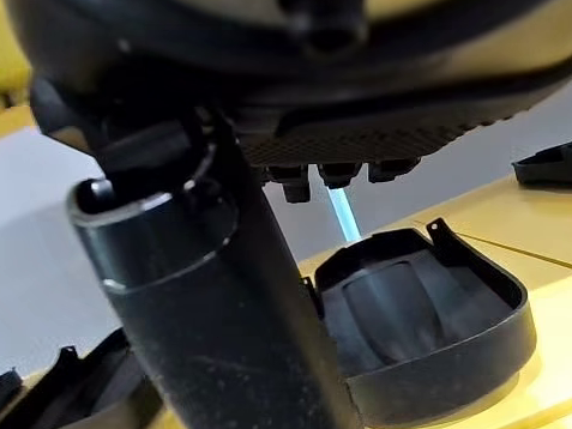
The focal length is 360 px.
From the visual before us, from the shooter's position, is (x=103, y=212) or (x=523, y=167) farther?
(x=523, y=167)

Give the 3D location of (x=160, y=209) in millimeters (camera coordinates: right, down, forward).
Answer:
(-18, -1, 52)

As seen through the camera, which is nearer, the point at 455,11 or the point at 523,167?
the point at 455,11

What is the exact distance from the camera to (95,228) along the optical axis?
0.054m

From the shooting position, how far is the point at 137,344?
6.0 centimetres

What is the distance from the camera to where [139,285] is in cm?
5.5

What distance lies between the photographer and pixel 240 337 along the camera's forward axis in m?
0.059

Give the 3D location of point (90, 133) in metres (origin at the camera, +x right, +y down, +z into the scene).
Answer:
(-0.031, -0.013, 0.061)

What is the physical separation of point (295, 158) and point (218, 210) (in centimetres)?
3.2

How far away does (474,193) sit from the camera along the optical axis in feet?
1.781

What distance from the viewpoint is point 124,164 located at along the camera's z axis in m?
0.059

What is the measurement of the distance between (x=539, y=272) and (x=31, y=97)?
31.1cm

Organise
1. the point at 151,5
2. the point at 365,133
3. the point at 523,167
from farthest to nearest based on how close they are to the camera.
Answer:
the point at 523,167 → the point at 365,133 → the point at 151,5

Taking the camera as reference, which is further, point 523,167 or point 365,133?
point 523,167

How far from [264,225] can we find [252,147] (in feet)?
0.068

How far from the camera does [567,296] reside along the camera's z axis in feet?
0.729

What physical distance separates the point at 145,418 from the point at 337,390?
0.925 feet

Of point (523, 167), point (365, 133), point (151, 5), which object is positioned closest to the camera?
point (151, 5)

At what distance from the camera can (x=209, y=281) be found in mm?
56

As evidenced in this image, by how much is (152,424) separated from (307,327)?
0.289 meters

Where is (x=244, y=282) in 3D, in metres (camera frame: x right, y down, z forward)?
(-0.007, 0.011, 0.058)

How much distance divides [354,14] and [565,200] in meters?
0.431

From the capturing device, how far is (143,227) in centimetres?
5.3
